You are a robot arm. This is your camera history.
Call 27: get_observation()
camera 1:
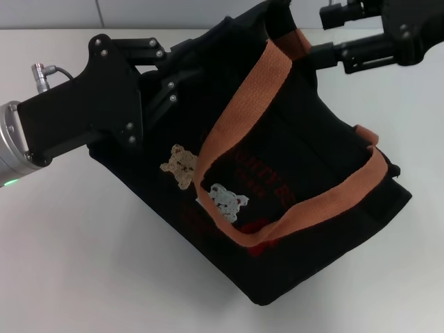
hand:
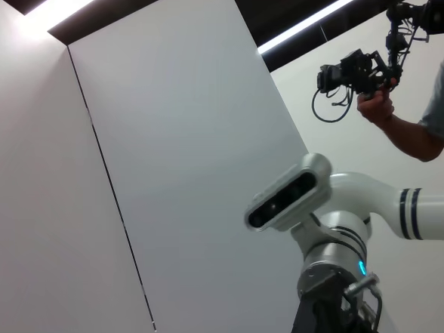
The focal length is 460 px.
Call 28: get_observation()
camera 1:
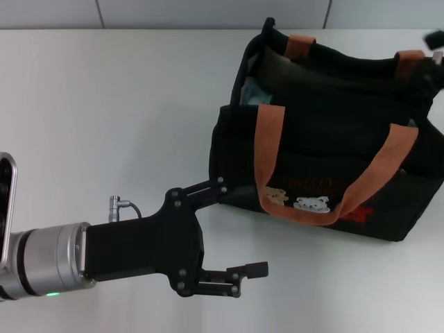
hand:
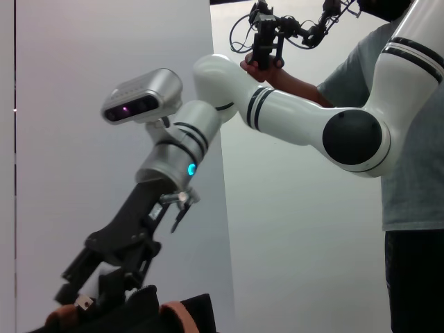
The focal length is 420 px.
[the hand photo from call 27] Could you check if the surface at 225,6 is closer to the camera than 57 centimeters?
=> no
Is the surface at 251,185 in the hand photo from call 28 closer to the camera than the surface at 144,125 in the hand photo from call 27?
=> no
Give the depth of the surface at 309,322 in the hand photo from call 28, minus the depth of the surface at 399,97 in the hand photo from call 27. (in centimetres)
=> -45.1
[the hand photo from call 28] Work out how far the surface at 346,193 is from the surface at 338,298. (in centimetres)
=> 59.4
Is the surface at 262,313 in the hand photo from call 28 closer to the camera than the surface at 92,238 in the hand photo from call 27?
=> no
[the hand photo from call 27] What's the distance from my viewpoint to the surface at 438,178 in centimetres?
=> 260.2
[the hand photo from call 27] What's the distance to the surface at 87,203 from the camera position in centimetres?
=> 90.5
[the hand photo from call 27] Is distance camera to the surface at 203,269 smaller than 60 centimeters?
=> no
